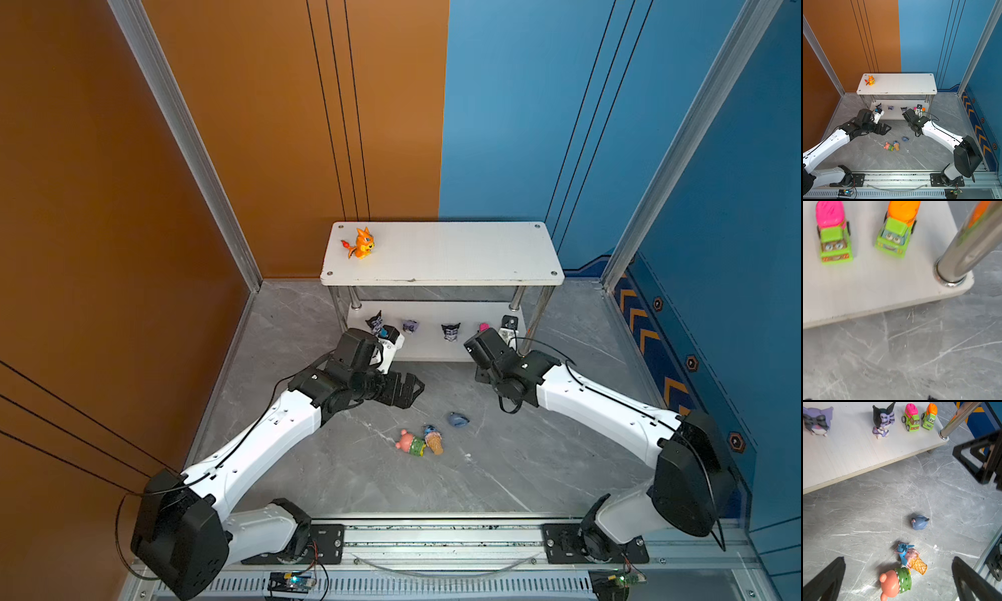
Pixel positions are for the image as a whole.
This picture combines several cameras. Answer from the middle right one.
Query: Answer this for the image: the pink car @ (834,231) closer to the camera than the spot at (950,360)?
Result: yes
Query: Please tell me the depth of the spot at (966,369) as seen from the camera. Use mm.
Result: Maybe 249mm.
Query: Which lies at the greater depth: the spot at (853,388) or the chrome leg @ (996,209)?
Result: The spot at (853,388).
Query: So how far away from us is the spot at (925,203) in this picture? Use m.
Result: 0.22m.
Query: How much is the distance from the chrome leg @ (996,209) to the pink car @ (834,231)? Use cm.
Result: They're about 12cm apart.
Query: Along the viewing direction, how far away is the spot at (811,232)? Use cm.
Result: Its depth is about 19cm.
